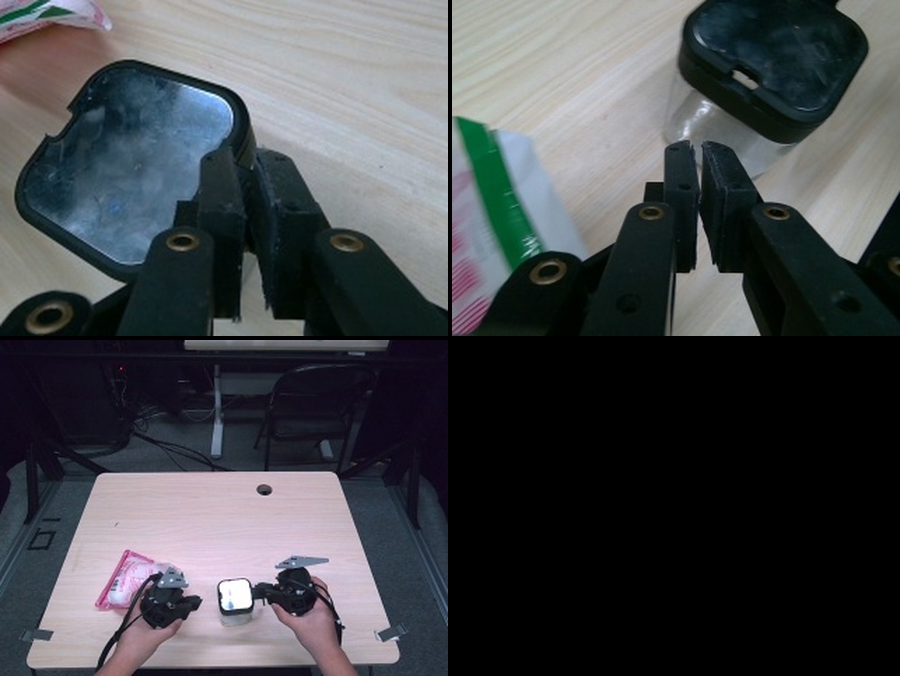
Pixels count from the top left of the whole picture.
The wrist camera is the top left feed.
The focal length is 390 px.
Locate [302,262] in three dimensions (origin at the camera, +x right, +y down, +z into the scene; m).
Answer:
(0.015, 0.018, 0.077)

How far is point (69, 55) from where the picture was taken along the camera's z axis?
0.298m

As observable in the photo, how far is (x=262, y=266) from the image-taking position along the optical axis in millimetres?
85

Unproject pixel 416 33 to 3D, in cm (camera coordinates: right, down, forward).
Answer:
(11.4, -8.0, 23.3)

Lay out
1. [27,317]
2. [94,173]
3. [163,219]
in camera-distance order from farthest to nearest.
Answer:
1. [94,173]
2. [163,219]
3. [27,317]

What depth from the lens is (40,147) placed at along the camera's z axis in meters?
0.146

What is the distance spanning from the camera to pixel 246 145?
4.71 inches

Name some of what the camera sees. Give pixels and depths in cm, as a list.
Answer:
- lid (131, 159): 13.3 cm

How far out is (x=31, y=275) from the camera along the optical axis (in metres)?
0.225

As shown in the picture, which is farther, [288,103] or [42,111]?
[42,111]

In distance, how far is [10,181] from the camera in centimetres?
25.9

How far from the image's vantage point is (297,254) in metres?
0.077

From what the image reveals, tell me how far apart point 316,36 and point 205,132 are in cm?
16.4

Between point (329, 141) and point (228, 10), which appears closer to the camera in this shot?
point (329, 141)

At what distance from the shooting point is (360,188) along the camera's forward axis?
0.202 metres

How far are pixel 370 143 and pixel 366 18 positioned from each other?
0.089 meters

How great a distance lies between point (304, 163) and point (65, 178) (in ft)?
0.414

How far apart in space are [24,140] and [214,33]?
0.154 meters
